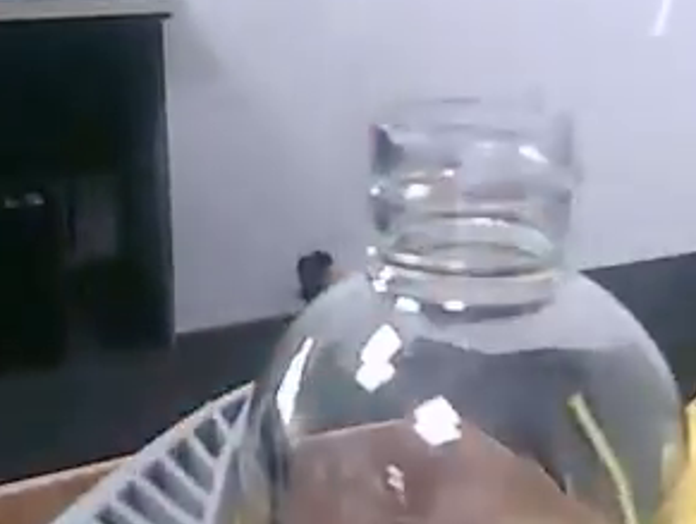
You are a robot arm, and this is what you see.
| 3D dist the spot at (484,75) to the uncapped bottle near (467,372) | 1.163 m |
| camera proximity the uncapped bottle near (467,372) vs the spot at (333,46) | The uncapped bottle near (467,372) |
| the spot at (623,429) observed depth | 0.103 m |
